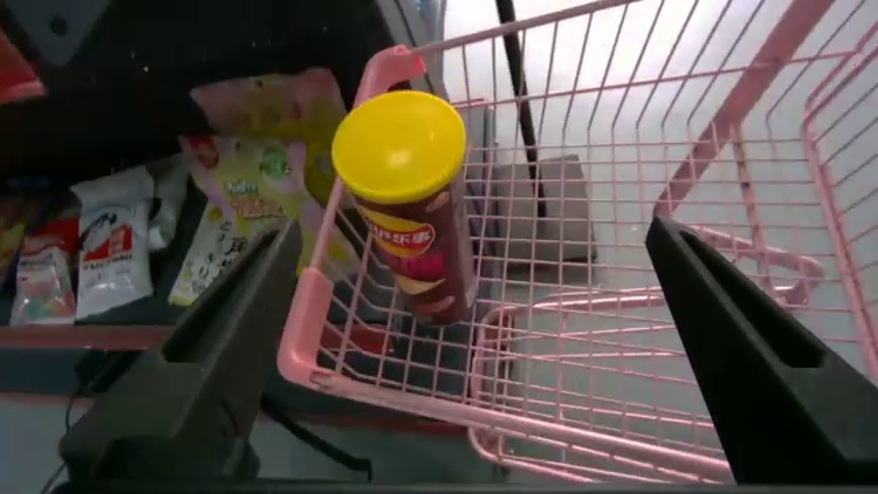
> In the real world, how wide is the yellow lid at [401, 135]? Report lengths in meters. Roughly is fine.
0.07m.
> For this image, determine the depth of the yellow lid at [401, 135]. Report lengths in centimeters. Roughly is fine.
25cm.
